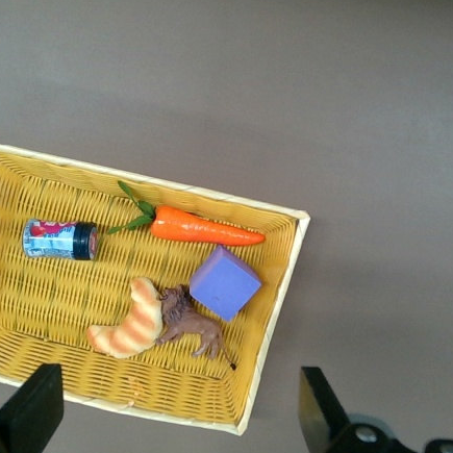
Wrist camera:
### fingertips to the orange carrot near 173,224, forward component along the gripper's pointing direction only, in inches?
12.9 inches along the approach axis.

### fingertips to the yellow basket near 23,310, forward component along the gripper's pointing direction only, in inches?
14.4 inches along the approach axis.

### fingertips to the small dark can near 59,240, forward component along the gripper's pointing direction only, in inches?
12.3 inches along the approach axis.

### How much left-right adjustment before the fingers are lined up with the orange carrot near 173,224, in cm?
3.3 centimetres left, more or less.

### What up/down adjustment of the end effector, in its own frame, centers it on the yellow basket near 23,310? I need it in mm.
It's 93 millimetres down.

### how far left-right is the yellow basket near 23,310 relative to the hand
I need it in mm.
238 millimetres left, roughly.

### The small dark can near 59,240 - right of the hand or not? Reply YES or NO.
NO

